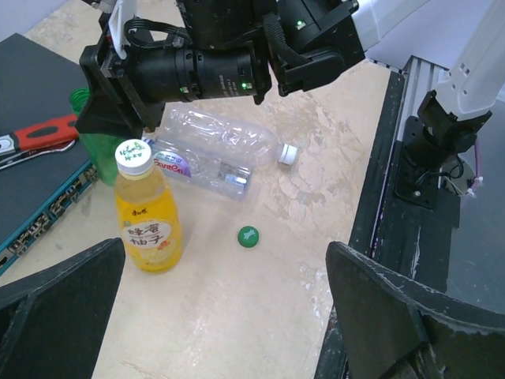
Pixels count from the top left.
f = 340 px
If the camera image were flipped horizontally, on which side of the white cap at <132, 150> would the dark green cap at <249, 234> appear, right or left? left
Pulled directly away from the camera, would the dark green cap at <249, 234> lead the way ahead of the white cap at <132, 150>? yes
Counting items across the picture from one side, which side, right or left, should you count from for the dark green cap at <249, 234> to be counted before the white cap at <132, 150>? right
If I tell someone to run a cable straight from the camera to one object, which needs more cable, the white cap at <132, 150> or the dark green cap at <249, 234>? the dark green cap
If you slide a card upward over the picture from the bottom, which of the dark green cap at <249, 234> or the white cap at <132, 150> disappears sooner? the dark green cap
